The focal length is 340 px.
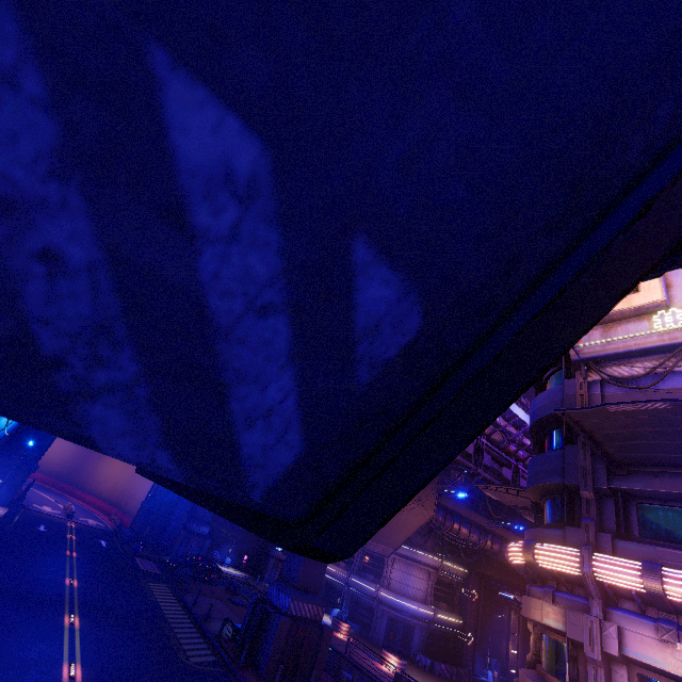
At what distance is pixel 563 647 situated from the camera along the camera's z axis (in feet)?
37.7

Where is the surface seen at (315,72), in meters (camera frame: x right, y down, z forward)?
(-0.04, -0.43, 0.54)

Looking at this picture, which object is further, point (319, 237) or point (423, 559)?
point (423, 559)

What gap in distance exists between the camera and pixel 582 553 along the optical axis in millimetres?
10945

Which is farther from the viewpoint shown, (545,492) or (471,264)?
(545,492)

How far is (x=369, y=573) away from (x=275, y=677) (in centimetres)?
2284

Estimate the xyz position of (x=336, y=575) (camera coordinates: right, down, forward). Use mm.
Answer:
(-573, 28058, 40719)

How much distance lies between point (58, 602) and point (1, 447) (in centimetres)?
2368

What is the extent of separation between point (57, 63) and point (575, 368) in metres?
18.8

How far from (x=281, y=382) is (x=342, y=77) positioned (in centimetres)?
58

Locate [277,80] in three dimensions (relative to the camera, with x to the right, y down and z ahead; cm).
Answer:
(-10, -41, 54)

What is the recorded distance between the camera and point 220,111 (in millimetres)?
537

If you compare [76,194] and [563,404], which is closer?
[76,194]

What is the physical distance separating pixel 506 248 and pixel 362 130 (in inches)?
15.5

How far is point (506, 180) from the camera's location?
2.24ft

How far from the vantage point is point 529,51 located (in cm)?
59

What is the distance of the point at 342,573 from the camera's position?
4012 cm

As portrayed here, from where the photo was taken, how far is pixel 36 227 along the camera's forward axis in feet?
1.81

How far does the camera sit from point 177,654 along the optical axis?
58.4ft

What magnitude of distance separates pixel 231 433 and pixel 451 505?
3193 centimetres

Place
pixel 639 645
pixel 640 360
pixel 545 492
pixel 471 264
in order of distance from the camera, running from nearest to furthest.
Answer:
1. pixel 471 264
2. pixel 639 645
3. pixel 640 360
4. pixel 545 492

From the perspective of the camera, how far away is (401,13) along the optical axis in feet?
1.75

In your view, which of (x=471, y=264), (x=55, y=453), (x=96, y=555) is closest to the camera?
(x=471, y=264)
